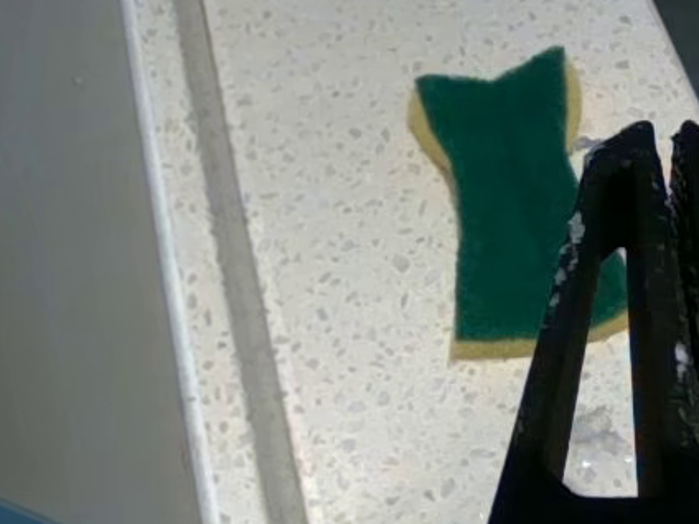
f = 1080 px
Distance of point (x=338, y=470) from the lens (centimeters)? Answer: 31.4 centimeters from the camera.
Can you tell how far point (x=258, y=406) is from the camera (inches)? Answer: 12.5 inches.
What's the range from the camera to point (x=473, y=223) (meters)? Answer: 0.335 meters.
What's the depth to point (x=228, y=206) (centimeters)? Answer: It's about 35.1 centimeters away.
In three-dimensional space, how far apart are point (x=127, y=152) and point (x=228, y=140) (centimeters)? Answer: roughly 3.3 centimeters
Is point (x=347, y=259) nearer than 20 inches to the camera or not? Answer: yes
